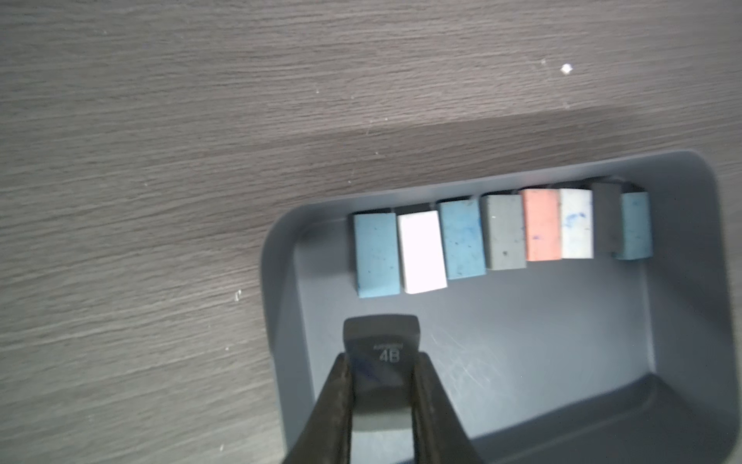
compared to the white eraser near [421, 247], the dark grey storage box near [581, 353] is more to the right in this shot.
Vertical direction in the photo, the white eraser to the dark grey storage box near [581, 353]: down.
